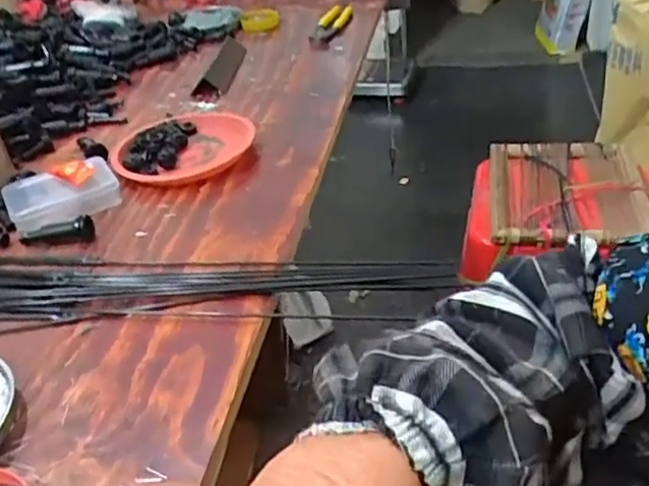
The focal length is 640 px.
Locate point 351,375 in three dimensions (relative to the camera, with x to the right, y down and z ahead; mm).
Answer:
(11, 56, 266)

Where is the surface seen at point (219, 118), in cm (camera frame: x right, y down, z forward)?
(-12.3, -14.5, 74.1)

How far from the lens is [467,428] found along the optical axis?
0.225m

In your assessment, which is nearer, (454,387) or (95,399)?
(454,387)

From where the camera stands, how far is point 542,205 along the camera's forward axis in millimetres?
991

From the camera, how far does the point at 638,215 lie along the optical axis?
3.544 ft

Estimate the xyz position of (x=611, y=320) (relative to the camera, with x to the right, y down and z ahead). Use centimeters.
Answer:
(12.8, 3.5, 28.2)

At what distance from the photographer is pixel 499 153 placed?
115.1cm

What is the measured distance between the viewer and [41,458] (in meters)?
0.395

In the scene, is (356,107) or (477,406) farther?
(356,107)

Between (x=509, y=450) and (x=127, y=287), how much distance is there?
0.378 metres

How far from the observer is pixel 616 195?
3.444 feet

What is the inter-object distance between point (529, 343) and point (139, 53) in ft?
2.741

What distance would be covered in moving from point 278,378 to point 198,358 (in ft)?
3.121

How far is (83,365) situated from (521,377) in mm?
321

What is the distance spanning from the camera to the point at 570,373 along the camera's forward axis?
0.864 feet

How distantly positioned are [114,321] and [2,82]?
47.8 centimetres

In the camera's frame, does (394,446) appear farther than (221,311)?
No

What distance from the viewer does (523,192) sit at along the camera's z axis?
1.205 meters

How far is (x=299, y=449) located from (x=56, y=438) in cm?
24.5

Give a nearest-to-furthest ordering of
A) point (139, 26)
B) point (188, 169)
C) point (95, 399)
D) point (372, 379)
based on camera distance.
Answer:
point (372, 379)
point (95, 399)
point (188, 169)
point (139, 26)

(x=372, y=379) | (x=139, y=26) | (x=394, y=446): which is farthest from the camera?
(x=139, y=26)

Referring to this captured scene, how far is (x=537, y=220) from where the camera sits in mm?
990
